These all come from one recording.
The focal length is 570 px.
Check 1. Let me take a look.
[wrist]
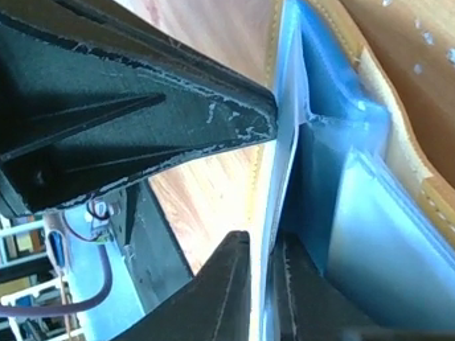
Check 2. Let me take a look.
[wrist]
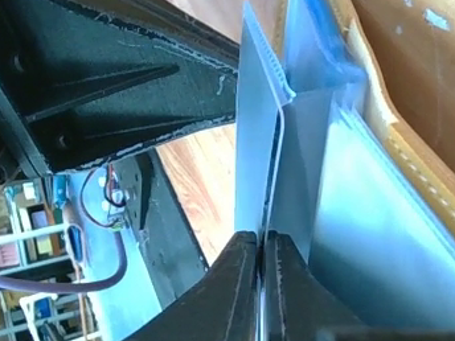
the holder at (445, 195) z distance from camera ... 101 millimetres
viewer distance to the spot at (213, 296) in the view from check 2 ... 97 millimetres
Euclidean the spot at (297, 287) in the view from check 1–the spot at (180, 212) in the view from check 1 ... 215 millimetres
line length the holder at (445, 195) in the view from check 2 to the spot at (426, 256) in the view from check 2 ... 14 millimetres
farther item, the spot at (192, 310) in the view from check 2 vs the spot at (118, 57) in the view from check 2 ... the spot at (118, 57) in the view from check 2
